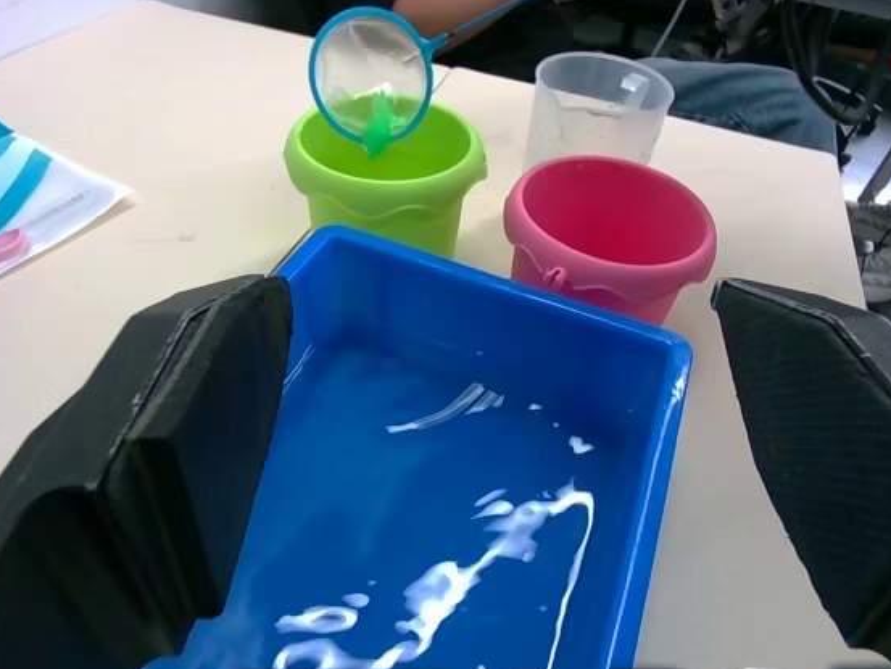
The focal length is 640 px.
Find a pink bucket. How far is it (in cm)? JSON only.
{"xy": [637, 252], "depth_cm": 39.0}
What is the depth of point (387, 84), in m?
0.375
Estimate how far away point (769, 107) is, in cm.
86.1
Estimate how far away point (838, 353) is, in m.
0.069
